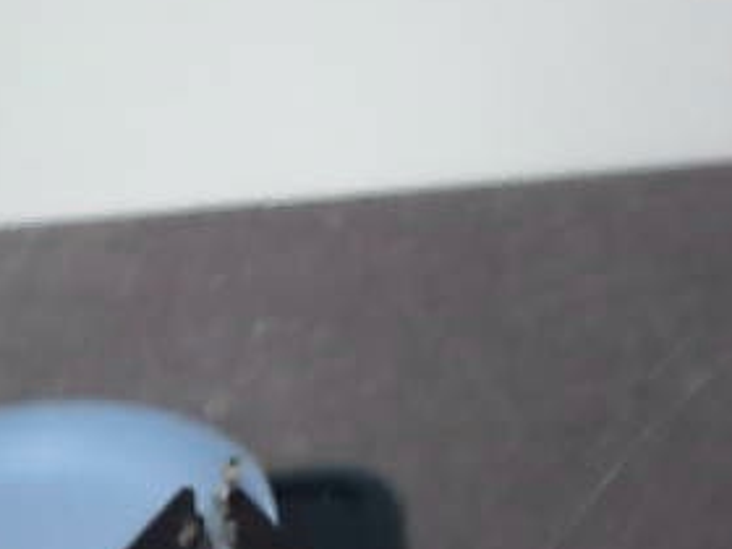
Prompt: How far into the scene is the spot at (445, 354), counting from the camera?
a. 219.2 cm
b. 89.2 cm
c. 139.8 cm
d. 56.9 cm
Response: d

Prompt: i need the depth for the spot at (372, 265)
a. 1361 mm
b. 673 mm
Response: b

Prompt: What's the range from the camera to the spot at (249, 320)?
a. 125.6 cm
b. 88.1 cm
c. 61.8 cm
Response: c

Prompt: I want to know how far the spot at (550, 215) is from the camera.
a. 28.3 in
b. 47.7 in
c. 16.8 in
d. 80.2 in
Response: a

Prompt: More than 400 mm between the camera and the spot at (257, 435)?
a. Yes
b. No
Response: a

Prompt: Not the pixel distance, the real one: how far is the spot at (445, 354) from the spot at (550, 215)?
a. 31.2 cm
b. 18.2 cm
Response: b

